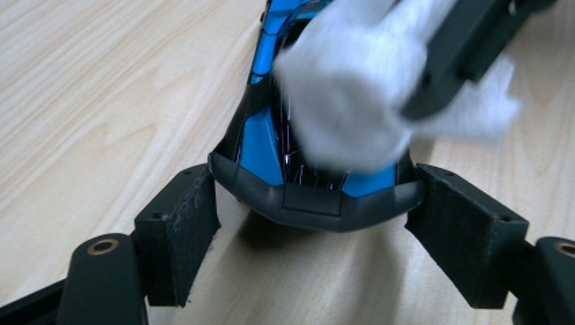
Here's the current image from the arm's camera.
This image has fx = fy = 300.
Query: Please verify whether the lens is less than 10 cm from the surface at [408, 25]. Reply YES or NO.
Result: YES.
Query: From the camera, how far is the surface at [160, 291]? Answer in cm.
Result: 6.7
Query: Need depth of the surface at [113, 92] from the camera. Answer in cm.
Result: 14.9
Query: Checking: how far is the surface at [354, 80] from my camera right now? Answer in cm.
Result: 6.6
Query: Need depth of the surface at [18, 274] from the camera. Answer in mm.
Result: 108
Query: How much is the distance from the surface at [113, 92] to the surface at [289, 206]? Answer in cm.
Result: 12.4
